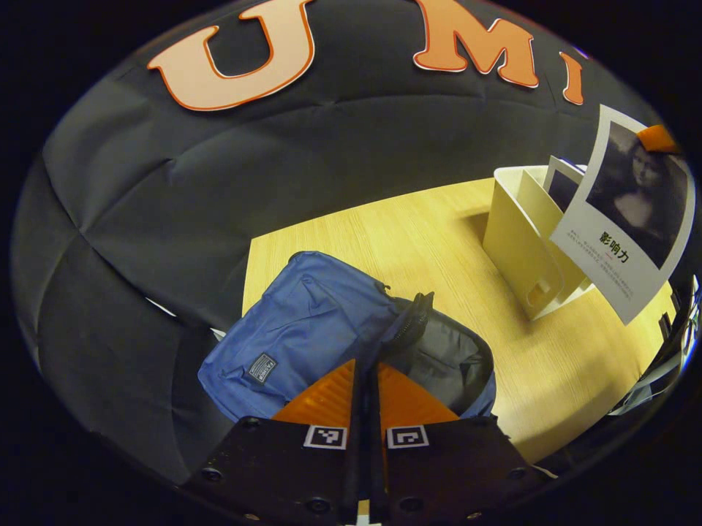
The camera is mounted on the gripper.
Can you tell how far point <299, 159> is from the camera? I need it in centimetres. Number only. 44.5
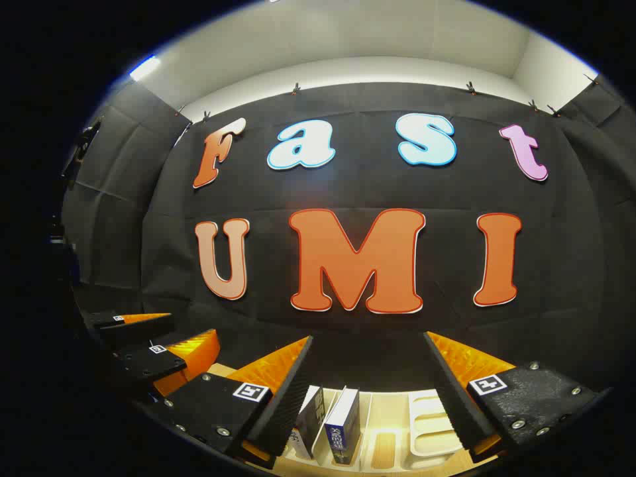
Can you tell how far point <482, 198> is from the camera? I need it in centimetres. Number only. 43.5
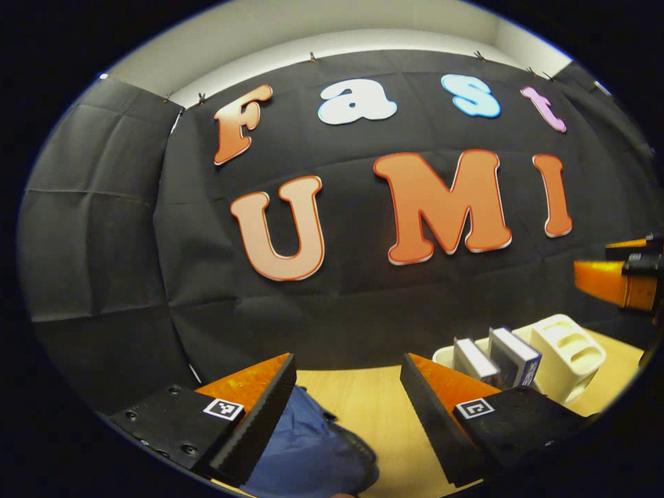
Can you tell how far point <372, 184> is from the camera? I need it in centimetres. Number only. 56.1
